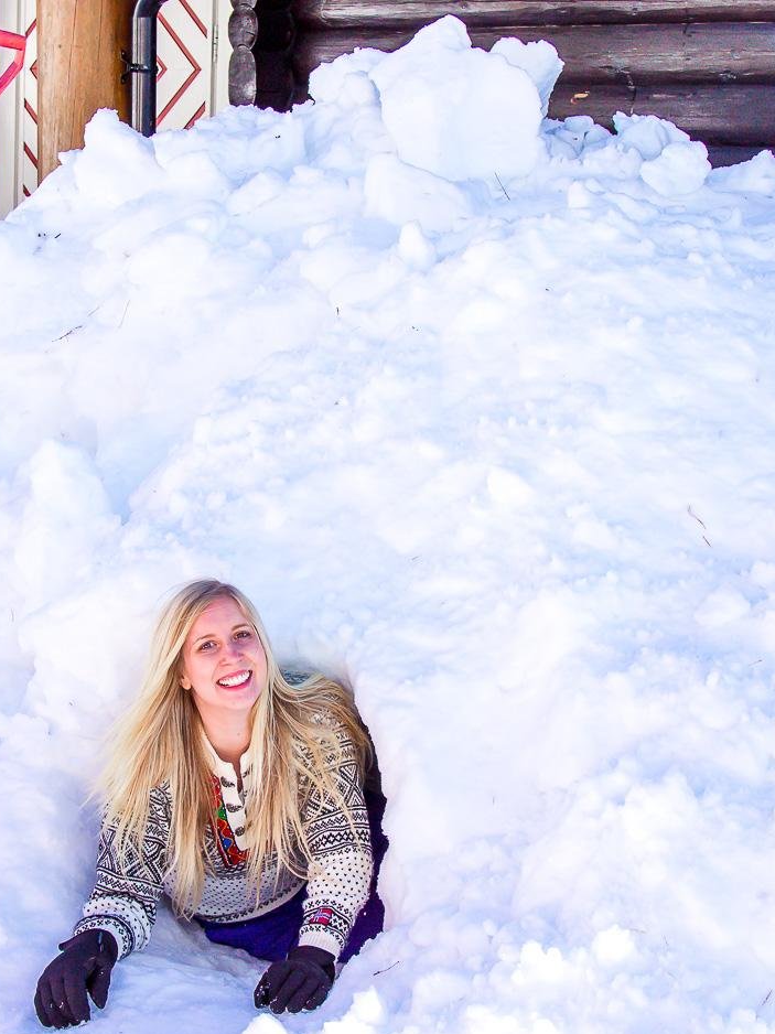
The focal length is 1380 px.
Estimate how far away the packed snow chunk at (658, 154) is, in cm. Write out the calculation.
Edge pixels: (613, 121), (705, 181)
Physical size ≈ 33.0 cm
Size in the image = √((705 − 613)² + (181 − 121)²) = 110 px
Distance from the camera = focal length × physical size / size in the image = 1380 × 33.0 / 110 = 414.0 cm
